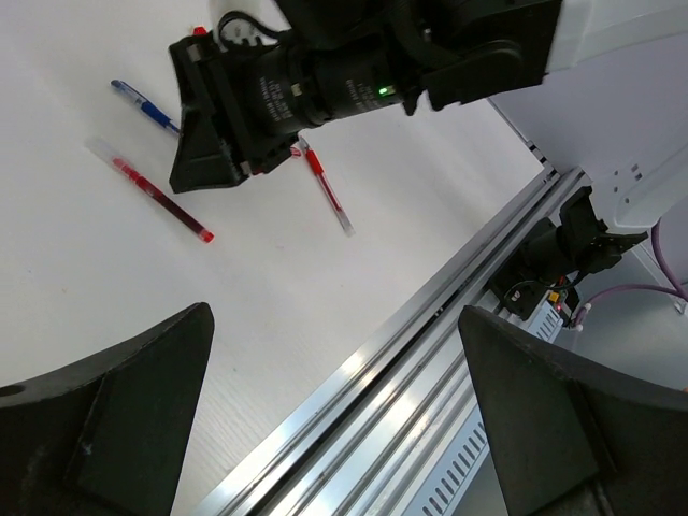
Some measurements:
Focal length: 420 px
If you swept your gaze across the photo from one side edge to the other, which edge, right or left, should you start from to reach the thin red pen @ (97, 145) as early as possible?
left

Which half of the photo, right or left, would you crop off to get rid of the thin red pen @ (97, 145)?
left

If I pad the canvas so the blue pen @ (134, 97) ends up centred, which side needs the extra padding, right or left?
left

